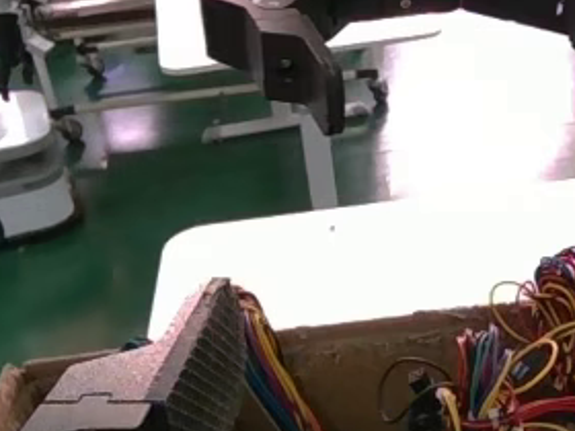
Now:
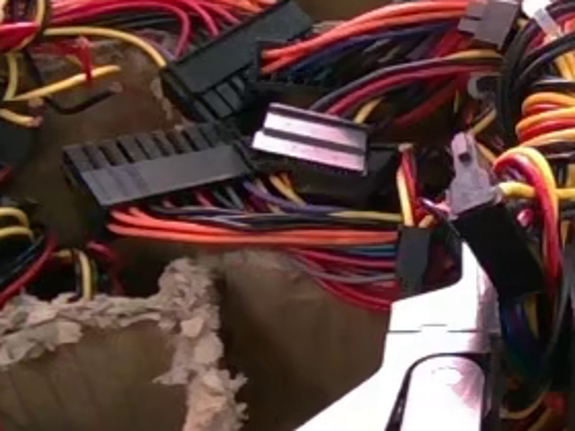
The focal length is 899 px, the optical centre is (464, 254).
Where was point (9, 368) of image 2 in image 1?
out of view
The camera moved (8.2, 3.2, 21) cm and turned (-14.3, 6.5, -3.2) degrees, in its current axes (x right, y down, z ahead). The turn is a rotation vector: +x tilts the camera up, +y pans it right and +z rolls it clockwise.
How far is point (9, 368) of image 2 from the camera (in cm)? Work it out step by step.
Match in image 1: out of view, so can't triangulate
Depth by eye ≈ 18.5 cm
